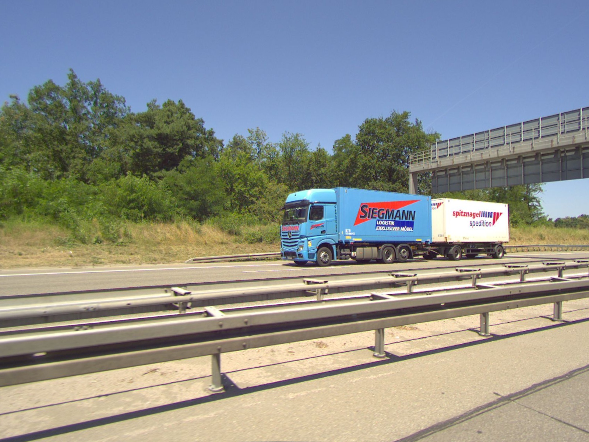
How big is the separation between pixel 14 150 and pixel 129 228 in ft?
54.7

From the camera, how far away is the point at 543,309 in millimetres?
6803

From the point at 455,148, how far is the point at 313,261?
19.7 m

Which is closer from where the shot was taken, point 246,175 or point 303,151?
point 246,175

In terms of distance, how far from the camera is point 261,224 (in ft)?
93.7

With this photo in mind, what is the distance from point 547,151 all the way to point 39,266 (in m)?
30.9

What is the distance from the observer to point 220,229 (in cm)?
2650

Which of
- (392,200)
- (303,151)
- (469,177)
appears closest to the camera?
(392,200)

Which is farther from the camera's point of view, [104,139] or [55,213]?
[104,139]

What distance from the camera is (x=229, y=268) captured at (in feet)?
50.9

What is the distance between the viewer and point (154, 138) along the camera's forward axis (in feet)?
119

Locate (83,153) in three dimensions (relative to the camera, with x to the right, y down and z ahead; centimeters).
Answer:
(-2087, -641, 3511)

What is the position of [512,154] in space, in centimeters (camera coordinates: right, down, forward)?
(1672, -487, 2853)

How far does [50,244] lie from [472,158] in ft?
101

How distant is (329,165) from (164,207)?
3139 centimetres

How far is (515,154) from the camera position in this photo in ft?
92.9

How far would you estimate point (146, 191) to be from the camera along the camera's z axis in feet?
83.1

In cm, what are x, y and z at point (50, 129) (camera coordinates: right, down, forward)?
(-2324, -836, 3370)

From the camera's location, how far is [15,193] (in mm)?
22768

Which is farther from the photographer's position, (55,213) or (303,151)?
(303,151)

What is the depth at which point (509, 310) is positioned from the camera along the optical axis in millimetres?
6706

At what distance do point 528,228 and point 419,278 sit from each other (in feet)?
172

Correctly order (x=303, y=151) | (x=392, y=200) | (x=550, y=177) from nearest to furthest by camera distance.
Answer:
(x=392, y=200)
(x=550, y=177)
(x=303, y=151)
